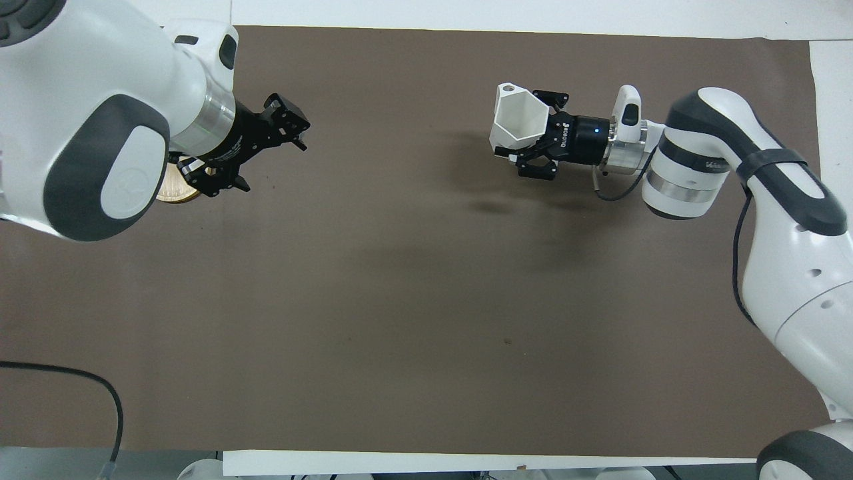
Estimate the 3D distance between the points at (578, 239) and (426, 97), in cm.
39.7
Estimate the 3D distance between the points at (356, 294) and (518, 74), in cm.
52.6
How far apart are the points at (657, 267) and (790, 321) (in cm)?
42.3
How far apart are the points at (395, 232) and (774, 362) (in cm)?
74.2
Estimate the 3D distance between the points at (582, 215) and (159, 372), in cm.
82.5
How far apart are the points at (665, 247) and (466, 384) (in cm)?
45.0
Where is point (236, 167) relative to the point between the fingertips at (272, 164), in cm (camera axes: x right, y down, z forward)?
-1.5, 1.7, -7.8
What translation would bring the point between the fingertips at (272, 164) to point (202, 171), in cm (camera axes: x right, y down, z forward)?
-4.9, 2.3, -8.9
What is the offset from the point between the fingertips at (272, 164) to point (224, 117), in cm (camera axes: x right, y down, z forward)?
2.1, -1.1, -19.1
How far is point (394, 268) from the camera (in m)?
0.845
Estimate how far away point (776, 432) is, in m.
0.824
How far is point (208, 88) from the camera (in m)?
0.383
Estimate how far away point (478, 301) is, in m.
0.843
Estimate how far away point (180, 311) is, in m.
0.838
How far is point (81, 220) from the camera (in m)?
0.310
